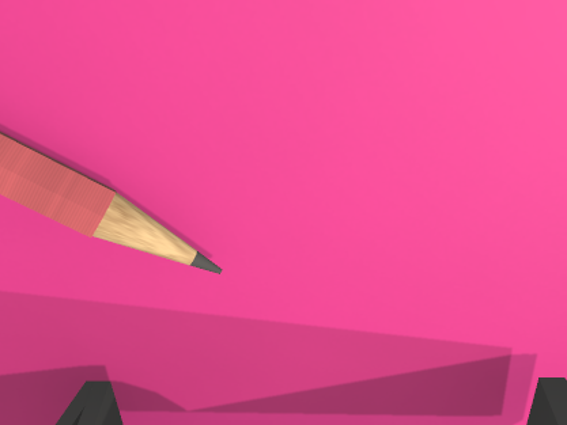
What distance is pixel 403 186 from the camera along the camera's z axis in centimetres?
9.0

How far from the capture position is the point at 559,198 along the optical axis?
91mm

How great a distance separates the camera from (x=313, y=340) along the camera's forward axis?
4.19 inches

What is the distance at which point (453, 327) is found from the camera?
10.5 centimetres

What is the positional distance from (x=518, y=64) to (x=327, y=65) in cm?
2.5

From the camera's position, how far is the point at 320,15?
0.252ft

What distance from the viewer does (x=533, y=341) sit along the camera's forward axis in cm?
10.6

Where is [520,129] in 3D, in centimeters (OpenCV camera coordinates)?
(3.3, -1.1, 8.5)

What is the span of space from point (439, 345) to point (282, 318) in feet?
0.091

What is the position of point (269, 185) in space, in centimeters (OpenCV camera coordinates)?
(-0.2, -0.4, 9.0)

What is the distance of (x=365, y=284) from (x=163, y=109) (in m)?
0.042

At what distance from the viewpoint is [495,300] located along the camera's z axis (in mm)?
101

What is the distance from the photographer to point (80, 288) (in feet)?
0.330
